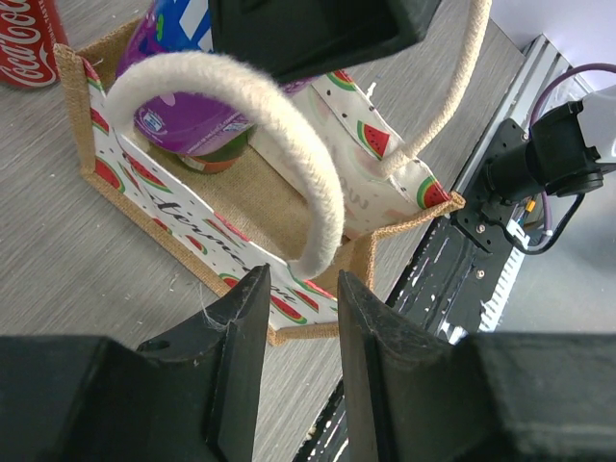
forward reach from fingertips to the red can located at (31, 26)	7.1 inches
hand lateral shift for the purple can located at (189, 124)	left 2.1 inches
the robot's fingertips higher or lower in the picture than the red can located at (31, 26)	lower
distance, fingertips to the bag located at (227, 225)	3.1 inches
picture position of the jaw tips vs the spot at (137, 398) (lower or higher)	higher
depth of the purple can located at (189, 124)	6.8 inches
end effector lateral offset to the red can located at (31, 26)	left 7.2 inches
